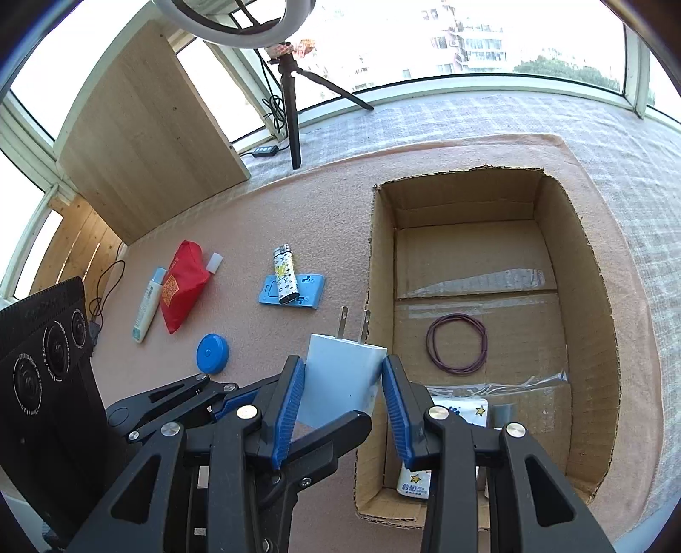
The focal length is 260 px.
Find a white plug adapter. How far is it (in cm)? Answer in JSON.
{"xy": [341, 369], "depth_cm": 11.6}
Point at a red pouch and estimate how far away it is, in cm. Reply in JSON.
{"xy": [185, 279], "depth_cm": 32.0}
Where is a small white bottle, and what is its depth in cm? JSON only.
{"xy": [152, 294], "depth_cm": 37.8}
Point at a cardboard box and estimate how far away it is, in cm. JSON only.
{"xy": [493, 244], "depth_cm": 21.5}
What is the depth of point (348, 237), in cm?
28.8
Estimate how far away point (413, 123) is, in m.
0.348
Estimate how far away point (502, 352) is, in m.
0.179
